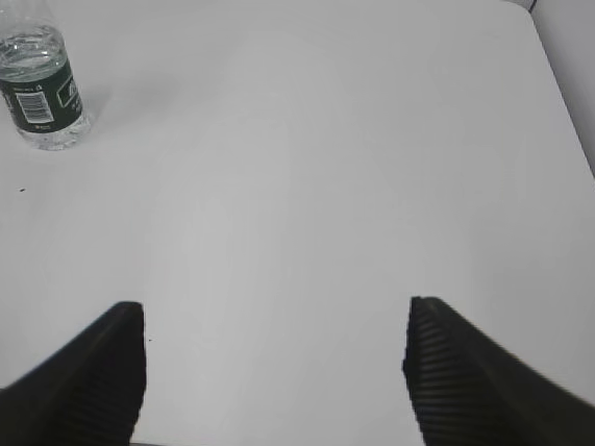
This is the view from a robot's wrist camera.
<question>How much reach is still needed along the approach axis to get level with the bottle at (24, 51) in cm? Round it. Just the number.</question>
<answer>31</answer>
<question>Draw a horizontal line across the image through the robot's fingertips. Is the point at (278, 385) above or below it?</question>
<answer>below</answer>
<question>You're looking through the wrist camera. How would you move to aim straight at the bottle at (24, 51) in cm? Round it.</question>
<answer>18 left; 4 up</answer>
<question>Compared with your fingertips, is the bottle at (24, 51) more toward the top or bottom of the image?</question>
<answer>top</answer>
